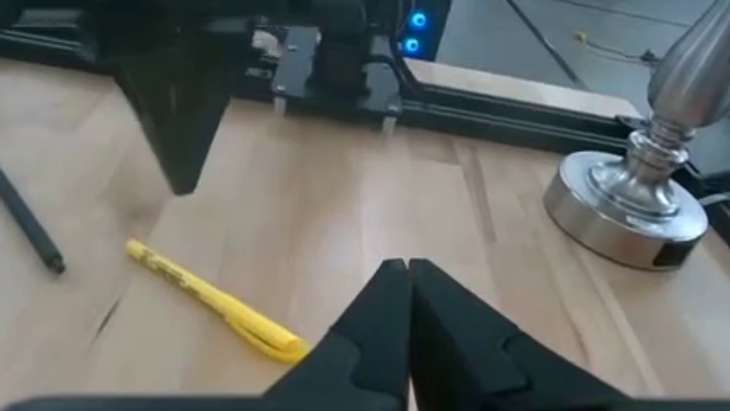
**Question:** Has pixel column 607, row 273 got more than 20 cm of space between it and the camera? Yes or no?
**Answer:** yes

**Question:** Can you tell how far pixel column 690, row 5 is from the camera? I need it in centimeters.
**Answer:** 437.8 cm

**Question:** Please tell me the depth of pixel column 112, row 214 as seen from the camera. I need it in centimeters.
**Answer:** 36.4 cm

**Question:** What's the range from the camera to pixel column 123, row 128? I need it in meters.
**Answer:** 0.449 m

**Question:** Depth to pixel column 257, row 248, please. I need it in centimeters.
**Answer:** 36.5 cm

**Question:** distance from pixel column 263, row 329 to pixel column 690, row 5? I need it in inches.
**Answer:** 202.4 in

